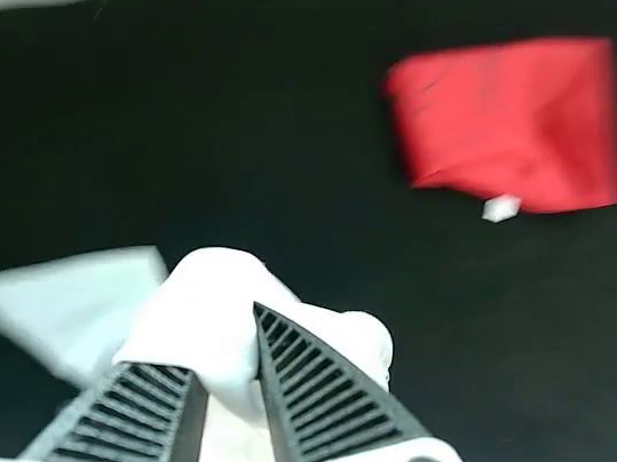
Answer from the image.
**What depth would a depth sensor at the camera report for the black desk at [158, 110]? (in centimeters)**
53.1 centimeters.

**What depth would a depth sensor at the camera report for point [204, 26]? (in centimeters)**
55.5 centimeters.

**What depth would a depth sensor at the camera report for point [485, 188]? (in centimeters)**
45.4 centimeters.

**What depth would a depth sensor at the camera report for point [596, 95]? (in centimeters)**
48.3 centimeters.

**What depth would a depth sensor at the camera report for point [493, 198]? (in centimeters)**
45.4 centimeters.

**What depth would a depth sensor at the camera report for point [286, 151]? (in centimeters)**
53.0 centimeters.

